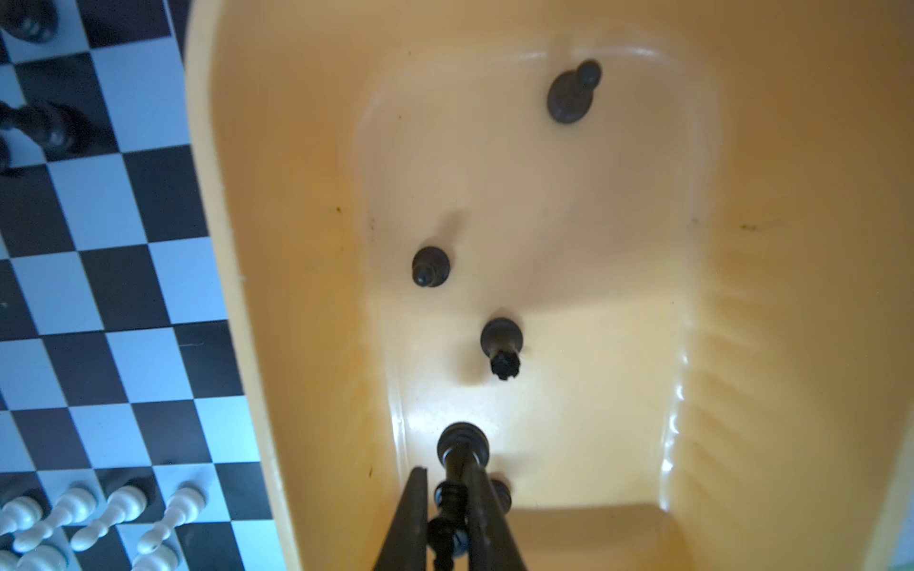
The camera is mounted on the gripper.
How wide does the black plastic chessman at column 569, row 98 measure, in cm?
roughly 1.4 cm

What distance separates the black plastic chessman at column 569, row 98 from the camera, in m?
Somewhere near 0.110 m.

